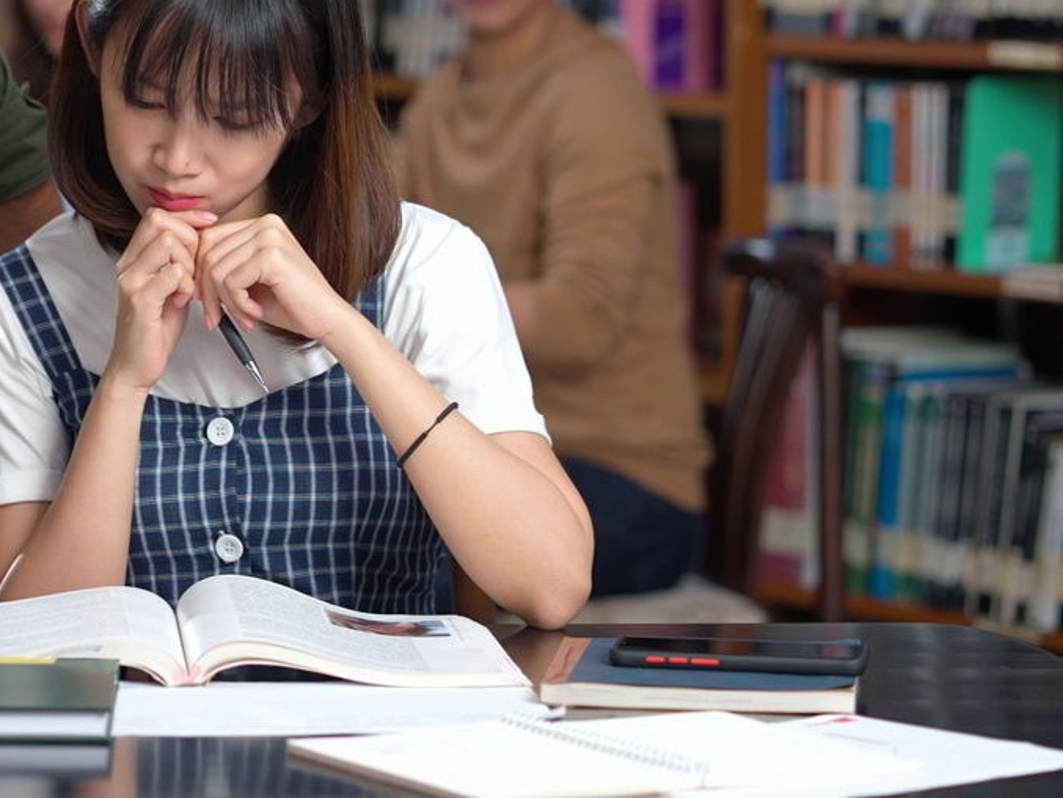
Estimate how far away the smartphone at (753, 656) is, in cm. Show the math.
Opposite edges: (608, 654), (866, 657)
True span across the line of sight ~ 15.4 cm
Span in pixels = sqrt((866 - 608)**2 + (657 - 654)**2) = 258 px
Focal length ~ 4790 px
Distance from the camera = focal length * true span / span in pixels = 4790 * 15.4 / 258 = 285.9 cm
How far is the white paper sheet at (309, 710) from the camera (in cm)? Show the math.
Opposite edges: (113, 713), (561, 713)
True span across the line of sight ~ 26.3 cm
Span in pixels = 561 - 113 = 448 px
Distance from the camera = focal length * true span / span in pixels = 4790 * 26.3 / 448 = 281.2 cm
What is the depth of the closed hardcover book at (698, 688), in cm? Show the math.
Opposite edges: (546, 670), (858, 684)
True span across the line of sight ~ 18.4 cm
Span in pixels = sqrt((858 - 546)**2 + (684 - 670)**2) = 312 px
Distance from the camera = focal length * true span / span in pixels = 4790 * 18.4 / 312 = 282.5 cm
